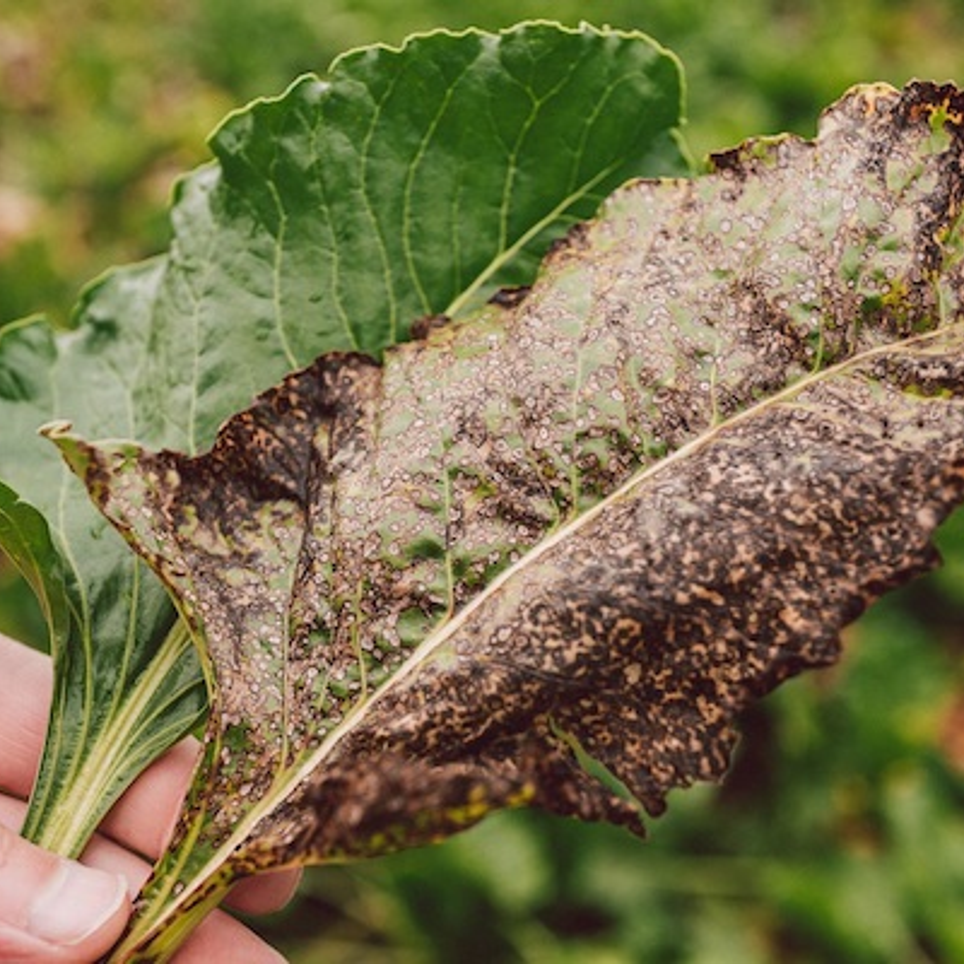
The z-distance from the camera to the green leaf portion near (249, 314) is 0.332 meters.
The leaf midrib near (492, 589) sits 0.297 meters from the camera.
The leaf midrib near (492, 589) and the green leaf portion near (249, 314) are 0.071 meters apart.
